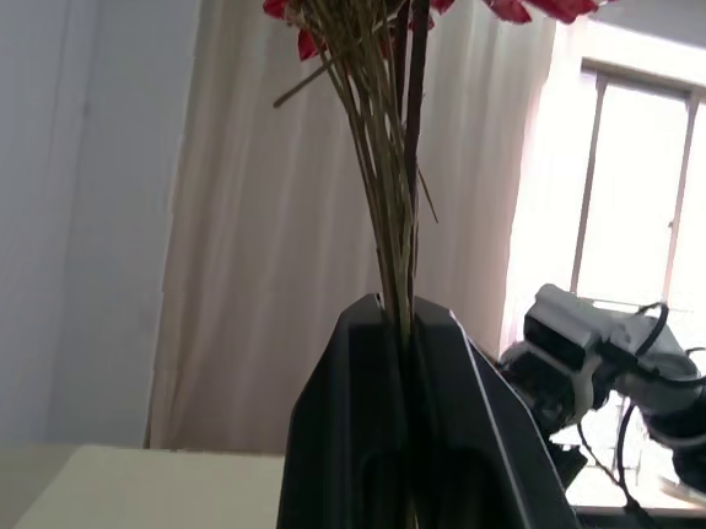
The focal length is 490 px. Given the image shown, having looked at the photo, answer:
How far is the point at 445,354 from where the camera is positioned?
0.071 m

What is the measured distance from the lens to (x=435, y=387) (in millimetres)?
67

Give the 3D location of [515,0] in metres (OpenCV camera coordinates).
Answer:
(0.035, -0.058, 0.107)

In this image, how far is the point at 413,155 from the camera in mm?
78

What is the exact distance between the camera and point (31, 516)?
0.456 meters

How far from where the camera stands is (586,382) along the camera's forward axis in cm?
33.7

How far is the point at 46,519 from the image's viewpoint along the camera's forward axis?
0.456 metres

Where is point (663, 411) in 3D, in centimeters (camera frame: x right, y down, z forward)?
(24.9, 11.9, 38.9)

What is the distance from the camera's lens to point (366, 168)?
0.260 feet

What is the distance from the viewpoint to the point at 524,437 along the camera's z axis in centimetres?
6.4

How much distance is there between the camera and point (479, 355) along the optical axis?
2.89 inches

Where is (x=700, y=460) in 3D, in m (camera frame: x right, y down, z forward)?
(0.289, 0.164, 0.403)
